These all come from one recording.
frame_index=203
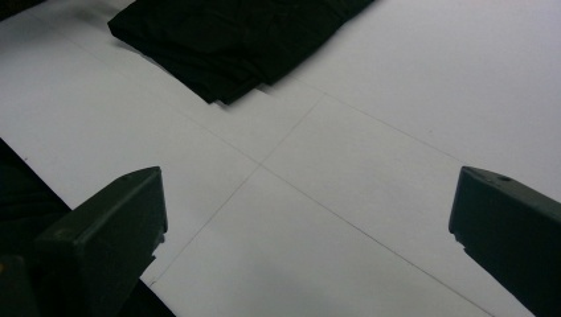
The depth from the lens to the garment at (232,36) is 281 mm.
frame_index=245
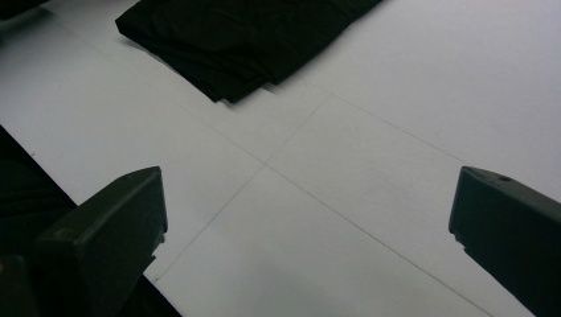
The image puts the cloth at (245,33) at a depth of 287 mm.
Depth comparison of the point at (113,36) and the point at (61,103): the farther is the point at (113,36).
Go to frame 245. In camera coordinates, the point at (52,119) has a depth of 249 mm.
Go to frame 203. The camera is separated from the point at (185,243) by 189 mm.
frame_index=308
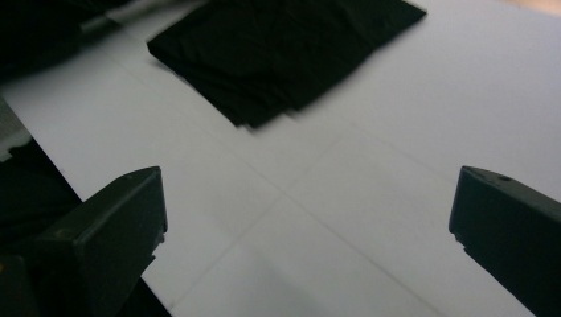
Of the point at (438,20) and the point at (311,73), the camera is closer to the point at (311,73).
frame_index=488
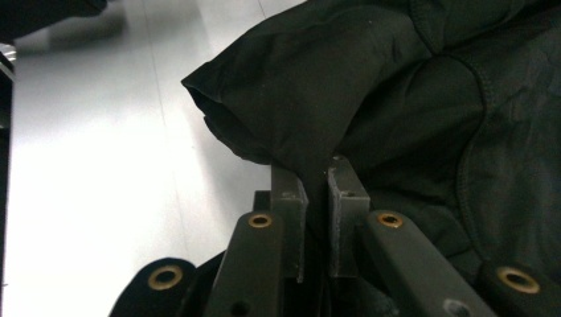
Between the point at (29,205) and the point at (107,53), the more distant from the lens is the point at (107,53).
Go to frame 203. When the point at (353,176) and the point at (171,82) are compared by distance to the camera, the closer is the point at (353,176).
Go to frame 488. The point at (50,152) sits 195 mm from the camera.
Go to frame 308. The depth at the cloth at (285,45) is 306 mm.
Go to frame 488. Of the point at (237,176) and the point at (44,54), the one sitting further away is the point at (44,54).
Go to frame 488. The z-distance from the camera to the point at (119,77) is 213 mm.
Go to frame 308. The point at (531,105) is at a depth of 266 mm.
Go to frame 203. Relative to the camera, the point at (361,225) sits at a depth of 194 mm.
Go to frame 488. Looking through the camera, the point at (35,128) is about 203 mm away.
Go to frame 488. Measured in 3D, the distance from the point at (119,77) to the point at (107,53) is 27 mm.
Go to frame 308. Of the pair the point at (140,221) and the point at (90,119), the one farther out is the point at (90,119).
